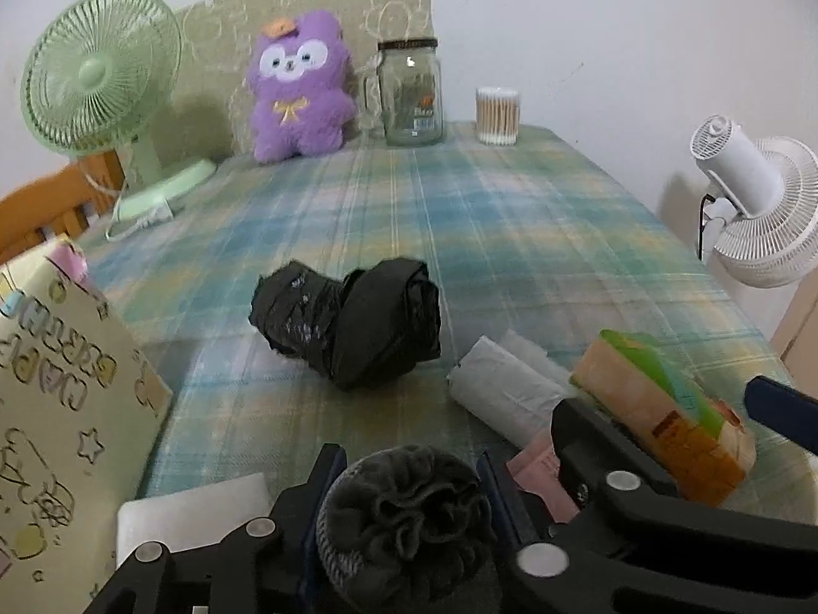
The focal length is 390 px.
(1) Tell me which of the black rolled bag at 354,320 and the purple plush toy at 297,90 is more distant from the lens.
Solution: the purple plush toy
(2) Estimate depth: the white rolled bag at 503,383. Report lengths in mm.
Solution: 135 mm
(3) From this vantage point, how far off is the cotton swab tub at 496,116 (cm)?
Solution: 39.3 cm
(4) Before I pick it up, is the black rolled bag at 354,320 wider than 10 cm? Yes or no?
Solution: no
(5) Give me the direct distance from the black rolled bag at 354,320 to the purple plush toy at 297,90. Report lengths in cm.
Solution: 40.7 cm
